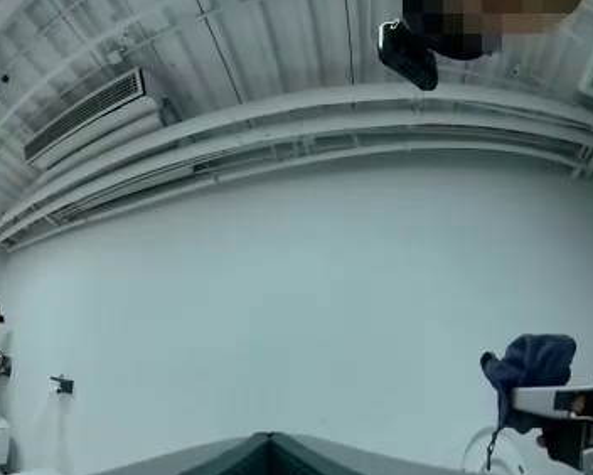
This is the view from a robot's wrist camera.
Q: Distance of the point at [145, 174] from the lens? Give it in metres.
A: Approximately 1.701 metres.
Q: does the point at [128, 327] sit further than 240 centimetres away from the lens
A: No
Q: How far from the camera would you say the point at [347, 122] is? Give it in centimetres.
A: It's about 140.3 centimetres away.
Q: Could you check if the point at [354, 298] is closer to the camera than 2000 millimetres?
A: Yes
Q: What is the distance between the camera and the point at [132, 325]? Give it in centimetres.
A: Approximately 127.4 centimetres.
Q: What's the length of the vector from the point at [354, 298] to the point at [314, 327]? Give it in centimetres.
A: Approximately 23.8 centimetres.
